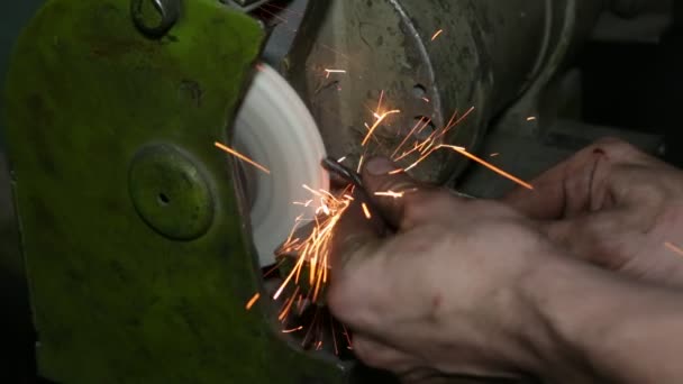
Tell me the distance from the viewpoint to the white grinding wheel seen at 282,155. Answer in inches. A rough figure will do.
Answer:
About 40 in.
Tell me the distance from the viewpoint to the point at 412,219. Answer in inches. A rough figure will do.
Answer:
About 36 in.
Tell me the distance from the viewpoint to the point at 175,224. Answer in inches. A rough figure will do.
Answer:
About 39 in.
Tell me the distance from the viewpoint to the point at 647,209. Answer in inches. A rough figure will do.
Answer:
About 38 in.
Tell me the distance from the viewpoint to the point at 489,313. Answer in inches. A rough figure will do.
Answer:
About 34 in.
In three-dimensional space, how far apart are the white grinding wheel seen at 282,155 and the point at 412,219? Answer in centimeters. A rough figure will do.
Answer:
About 13 cm.
